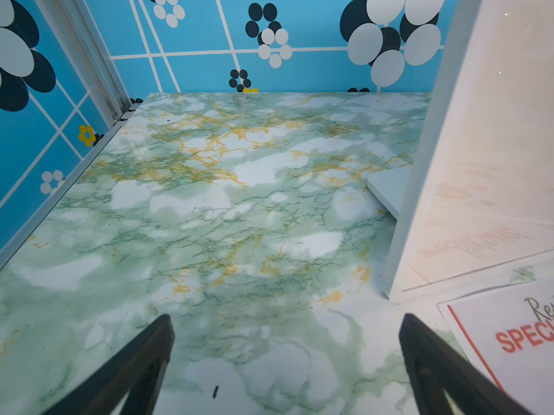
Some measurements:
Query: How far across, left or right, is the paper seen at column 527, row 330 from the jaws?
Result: 0.177 metres to the right
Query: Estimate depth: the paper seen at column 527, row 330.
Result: About 0.167 metres
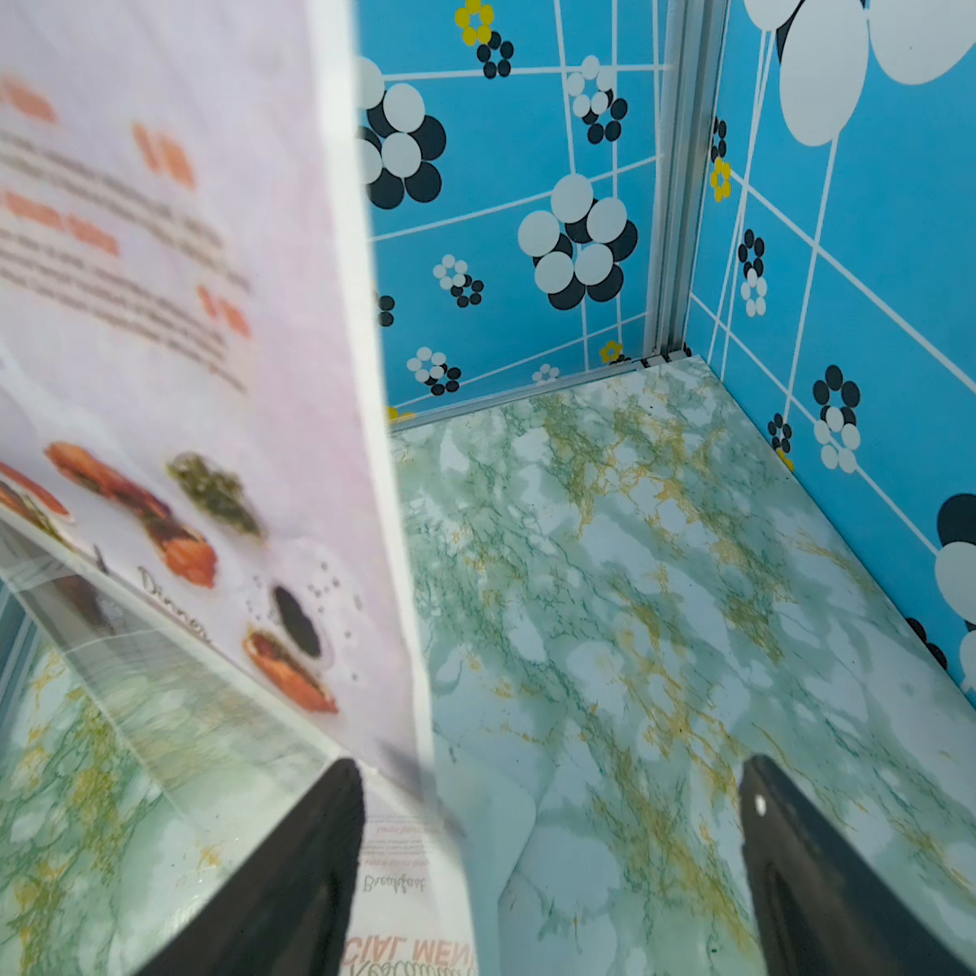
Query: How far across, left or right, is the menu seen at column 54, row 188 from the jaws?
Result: 0.057 metres to the left
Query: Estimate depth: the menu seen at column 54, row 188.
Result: About 0.063 metres
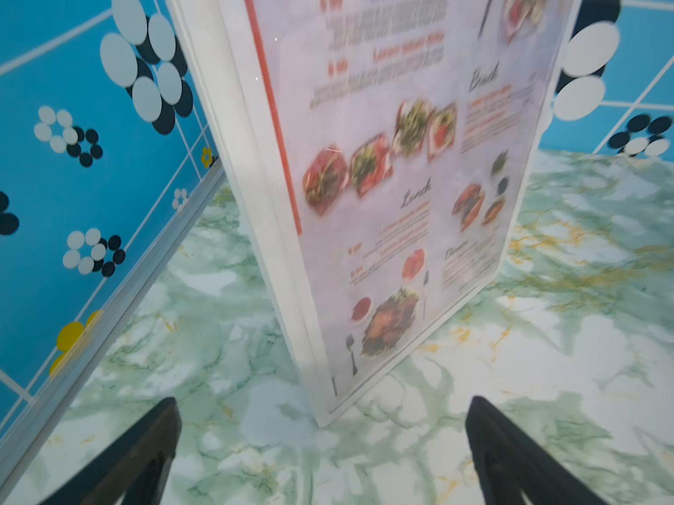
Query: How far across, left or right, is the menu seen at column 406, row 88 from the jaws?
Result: 0.042 metres to the right
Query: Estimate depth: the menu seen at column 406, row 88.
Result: About 0.139 metres
